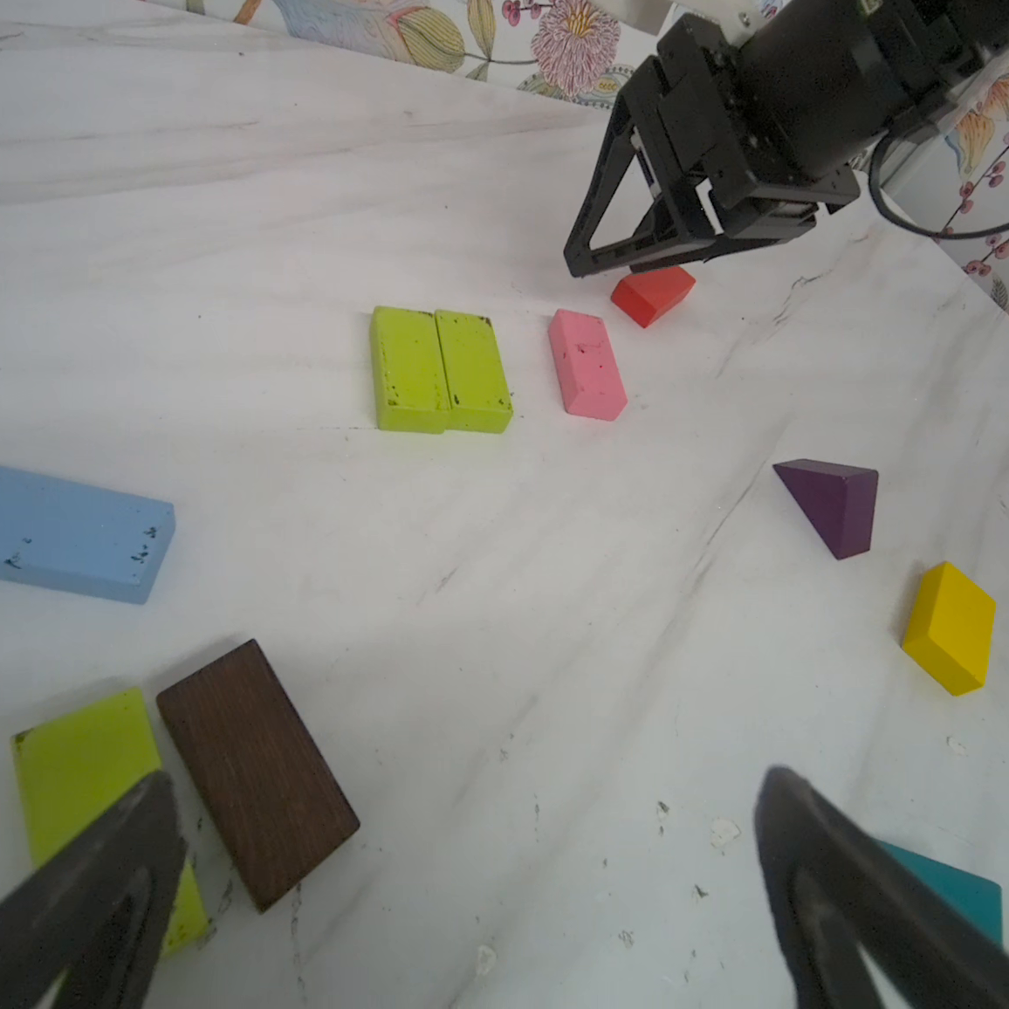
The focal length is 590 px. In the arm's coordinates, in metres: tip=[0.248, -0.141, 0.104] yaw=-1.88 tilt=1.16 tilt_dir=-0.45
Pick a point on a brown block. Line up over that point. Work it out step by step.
Brown block: at (257, 770)
Where the gripper would land: (361, 880)
Error right in the picture ≈ -0.033 m
Error up in the picture ≈ 0.022 m
Picture right, in the arm's axes = (cos(yaw), sin(yaw)) = (cos(-1.88), sin(-1.88)) = (-0.304, -0.953)
Picture up, in the arm's axes = (-sin(yaw), cos(yaw)) = (0.953, -0.304)
Move = error right * picture right + error up * picture up = -0.033 * (-0.304, -0.953) + 0.022 * (0.953, -0.304) = (0.031, 0.025) m
Target = tip + move = (0.248, -0.141) + (0.031, 0.025) = (0.279, -0.116) m
Length of the move = sqrt(0.031^2 + 0.025^2) = 0.040 m
Lined up already (within 0.02 m)? 0.040 >= 0.02, so no
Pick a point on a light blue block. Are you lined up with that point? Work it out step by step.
Light blue block: at (45, 534)
Where the gripper would land: (361, 880)
Error right in the picture ≈ -0.106 m
Error up in the picture ≈ 0.078 m
Picture right, in the arm's axes = (cos(yaw), sin(yaw)) = (cos(-1.88), sin(-1.88)) = (-0.304, -0.953)
Picture up, in the arm's axes = (-sin(yaw), cos(yaw)) = (0.953, -0.304)
Move = error right * picture right + error up * picture up = -0.106 * (-0.304, -0.953) + 0.078 * (0.953, -0.304) = (0.107, 0.077) m
Target = tip + move = (0.248, -0.141) + (0.107, 0.077) = (0.355, -0.064) m
Length of the move = sqrt(0.107^2 + 0.077^2) = 0.132 m
Lined up (within 0.02 m)? 0.132 >= 0.02, so no
